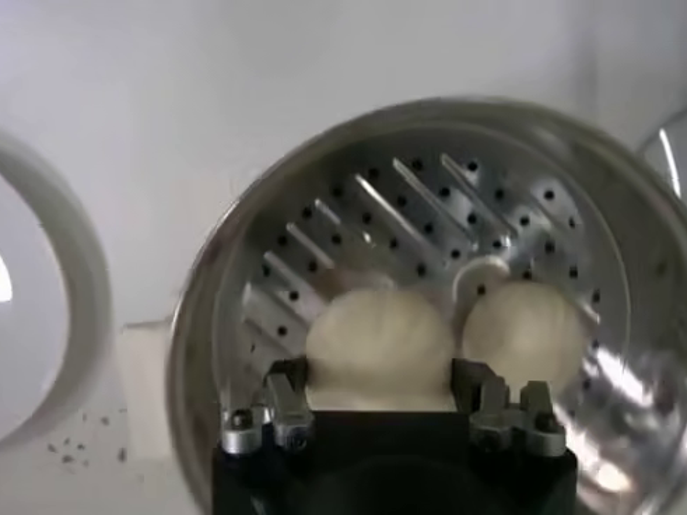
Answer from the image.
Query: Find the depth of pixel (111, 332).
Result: approx. 0.451 meters
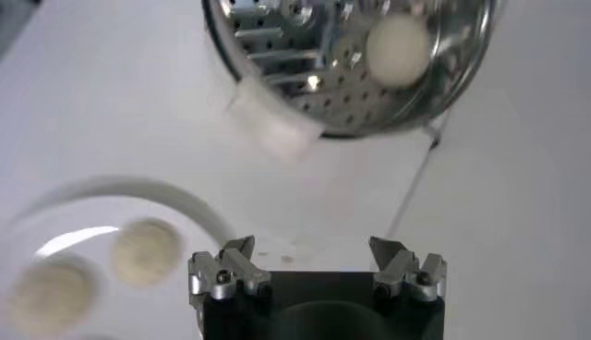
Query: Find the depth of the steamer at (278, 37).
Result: approx. 0.316 meters
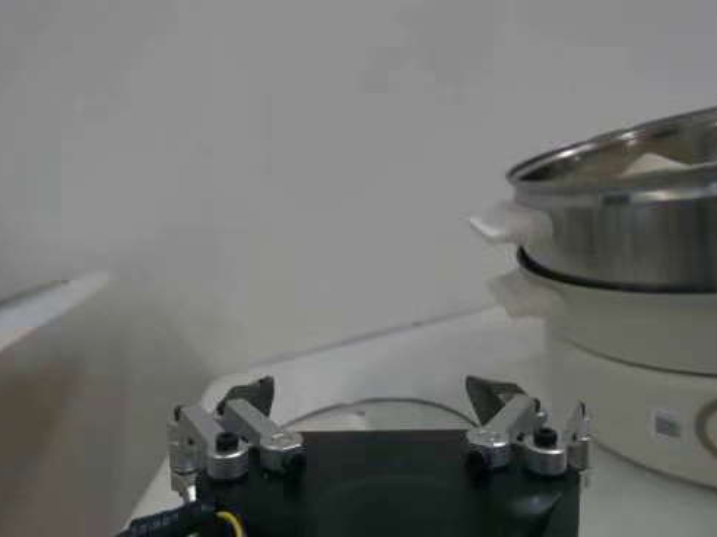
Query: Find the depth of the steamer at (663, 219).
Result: approx. 0.269 meters
